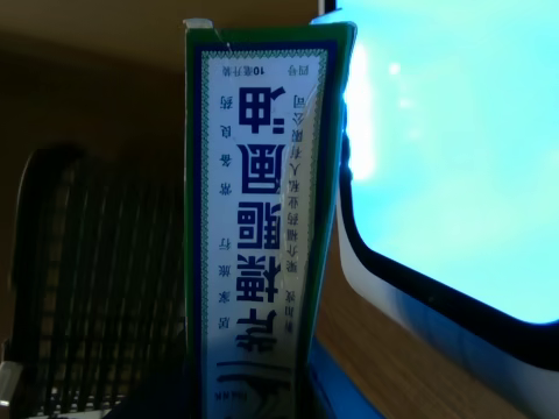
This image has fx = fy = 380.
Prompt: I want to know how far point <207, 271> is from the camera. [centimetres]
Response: 6.9

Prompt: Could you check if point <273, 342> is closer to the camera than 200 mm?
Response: Yes

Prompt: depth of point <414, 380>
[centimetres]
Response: 17.0

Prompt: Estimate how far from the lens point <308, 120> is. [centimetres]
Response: 6.5

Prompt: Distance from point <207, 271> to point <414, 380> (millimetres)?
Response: 140

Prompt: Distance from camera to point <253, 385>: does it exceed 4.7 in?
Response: No

